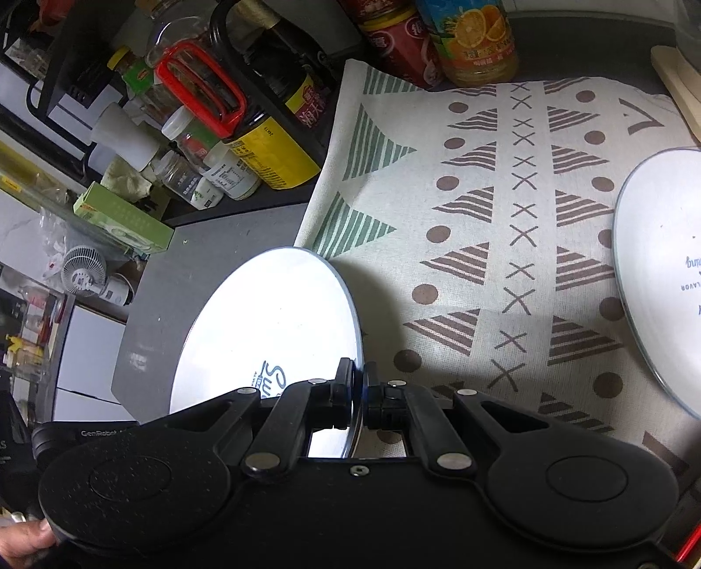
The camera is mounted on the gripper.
Query: Camera distance of the patterned cloth at (503, 218)? In cm, please.
Result: Roughly 19.7 centimetres.
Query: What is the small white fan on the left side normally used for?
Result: Blowing air to cool people
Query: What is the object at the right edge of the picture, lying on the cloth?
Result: It is a white plate with a dark rim.
Query: Along the viewing direction, how far away is the point at (532, 409)? In cm, please.
Result: About 14.7 centimetres.
Query: I want the depth gap: how far behind the point at (394, 393) is the point at (534, 298)? In cm, please.
Result: Close to 7.0 centimetres.
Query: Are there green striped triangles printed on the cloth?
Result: Yes, the cloth has green striped triangles on it.
